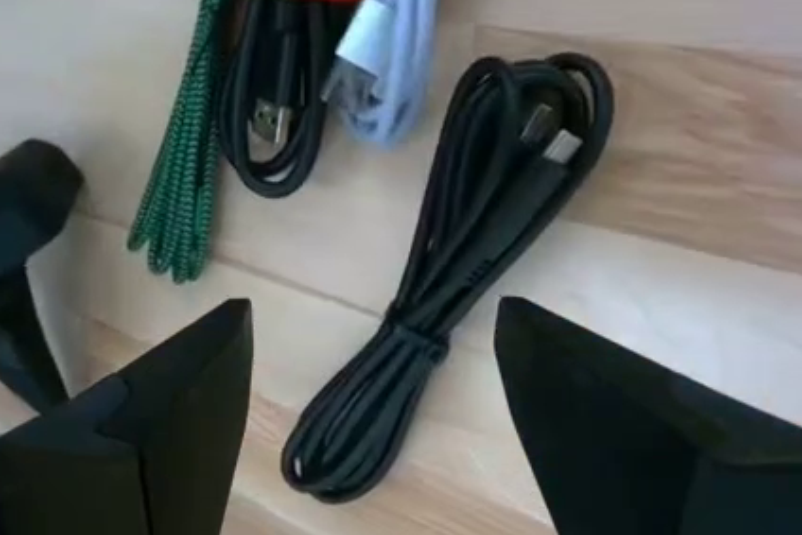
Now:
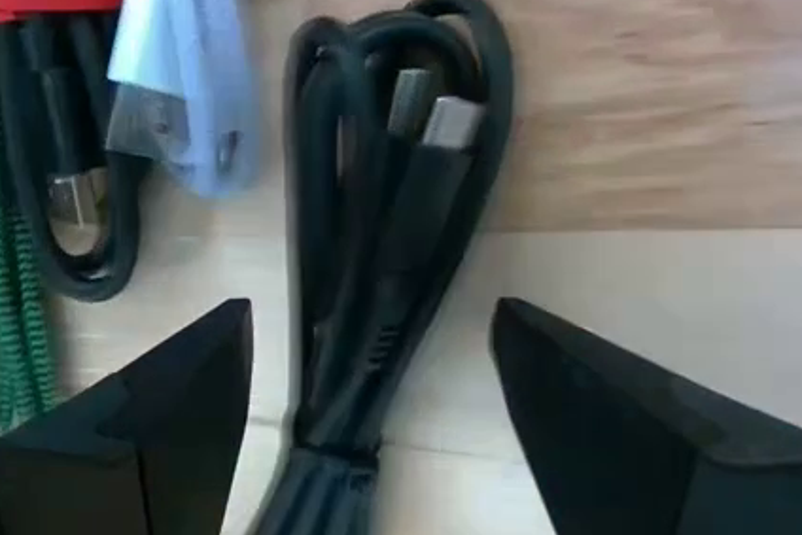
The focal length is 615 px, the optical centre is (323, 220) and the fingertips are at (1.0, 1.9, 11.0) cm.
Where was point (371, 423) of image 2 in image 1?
[453, 323]
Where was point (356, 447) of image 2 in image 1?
[436, 334]
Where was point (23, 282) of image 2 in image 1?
[207, 170]
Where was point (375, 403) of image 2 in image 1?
[460, 310]
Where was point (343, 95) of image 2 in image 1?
[500, 113]
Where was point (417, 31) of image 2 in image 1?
[555, 82]
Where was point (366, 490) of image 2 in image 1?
[436, 362]
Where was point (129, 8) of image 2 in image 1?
[362, 11]
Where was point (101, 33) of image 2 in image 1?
[327, 14]
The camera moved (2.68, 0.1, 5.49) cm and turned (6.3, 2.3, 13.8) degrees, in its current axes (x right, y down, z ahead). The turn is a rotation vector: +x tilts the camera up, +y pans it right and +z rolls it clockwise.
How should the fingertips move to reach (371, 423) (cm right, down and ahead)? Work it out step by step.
Same point in image 1: (453, 323)
Lens distortion: small
Corrected for the turn = (453, 323) rotated by (-6.3, -2.3, -13.8) degrees = (459, 360)
Shift in x = 459 - 371 = 88 px
Pixels from centre = 459 - 323 = 136 px
Depth = (focal length × move right - pixels from centre × move ahead) / shift = (615 × 2.68 - 136 × 5.49) / 88 = (1648.2 - 746.64) / 88 = 901.56 / 88 = 10.2 cm
Right of the camera = (x - centre x) × depth / focal length = (371 - 323) × 10.2 / 615 = 0.8 cm
Down from the camera = (y - centre y) × depth / focal length = (423 - 220) × 10.2 / 615 = 3.4 cm
Offset = (right, down, depth) - fingertips = (0.8, 3.4, 10.2) - (1.0, 1.9, 11.0) = (-0.2, 1.5, -0.8) cm
Between the fingers? maybe
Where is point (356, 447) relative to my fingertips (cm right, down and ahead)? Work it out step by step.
Same point in image 1: (436, 334)
Lens distortion: small
Corrected for the turn = (436, 334) rotated by (-6.3, -2.3, -13.8) degrees = (446, 376)
Shift in x = 446 - 356 = 90 px
Pixels from centre = 446 - 323 = 123 px
Depth = (focal length × move right - pixels from centre × move ahead) / shift = (615 × 2.68 - 123 × 5.49) / 90 = (1648.2 - 675.27) / 90 = 972.93 / 90 = 10.8 cm
Right of the camera = (x - centre x) × depth / focal length = (356 - 323) × 10.8 / 615 = 0.6 cm
Down from the camera = (y - centre y) × depth / focal length = (447 - 220) × 10.8 / 615 = 4.0 cm
Offset = (right, down, depth) - fingertips = (0.6, 4.0, 10.8) - (1.0, 1.9, 11.0) = (-0.4, 2.1, -0.2) cm
Between the fingers? no
